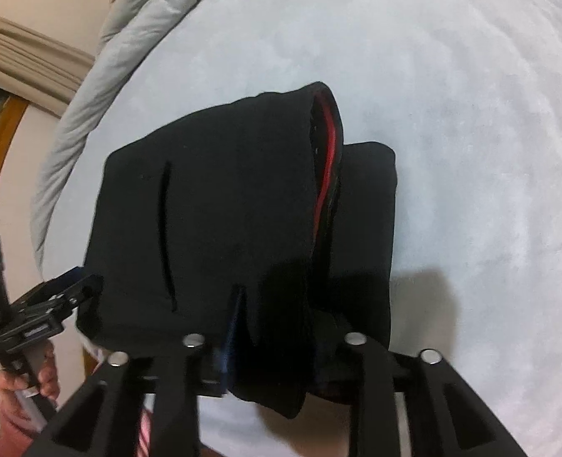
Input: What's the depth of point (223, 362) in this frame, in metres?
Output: 0.069 m.
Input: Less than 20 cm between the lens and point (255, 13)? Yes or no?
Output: No.
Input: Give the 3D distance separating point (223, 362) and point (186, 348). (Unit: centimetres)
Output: 1.2 cm.
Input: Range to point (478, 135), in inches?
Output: 4.8 in.
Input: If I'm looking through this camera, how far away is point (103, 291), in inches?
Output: 7.5 in.
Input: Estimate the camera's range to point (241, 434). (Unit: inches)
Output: 5.9 in.
